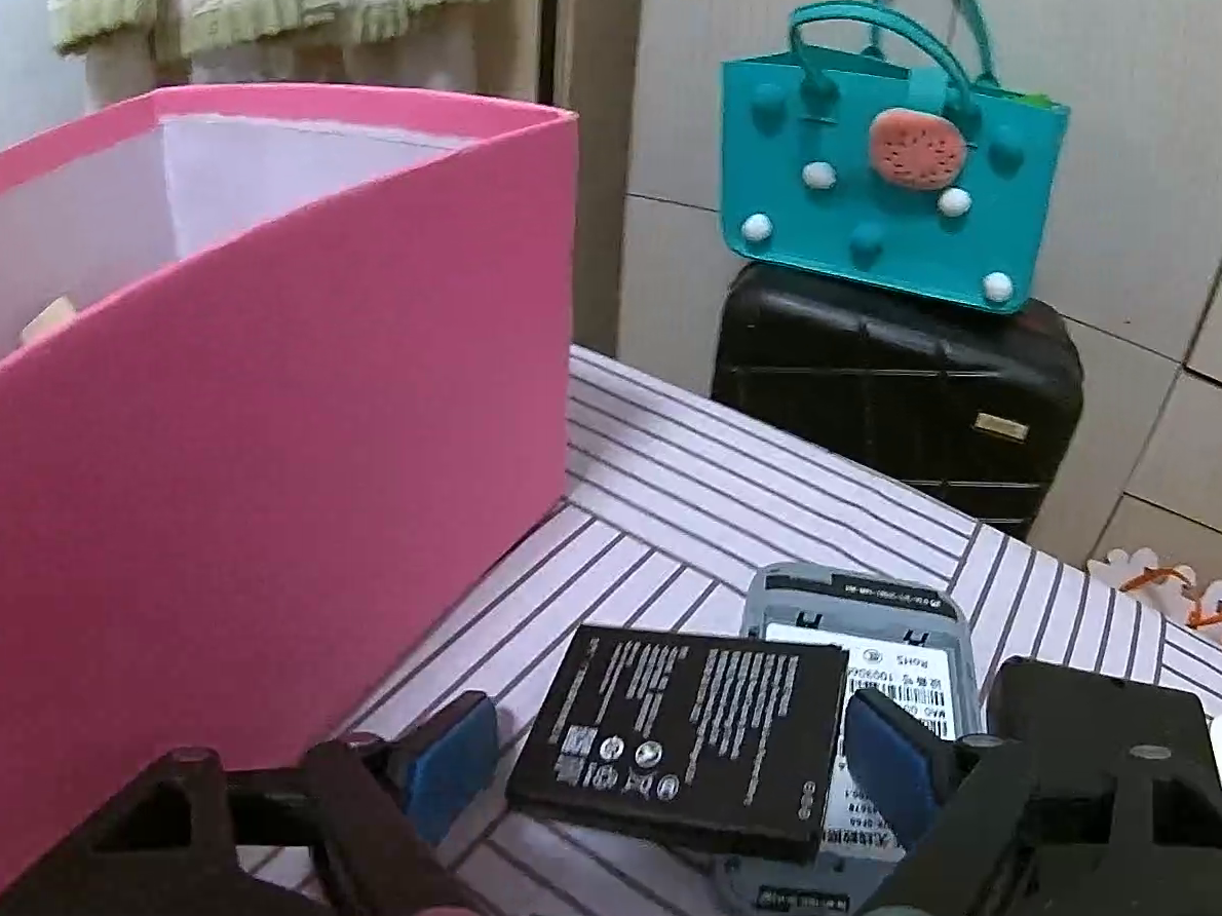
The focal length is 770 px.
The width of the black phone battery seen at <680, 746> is 48 millimeters.
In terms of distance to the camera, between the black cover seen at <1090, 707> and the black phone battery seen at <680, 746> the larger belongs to the black cover.
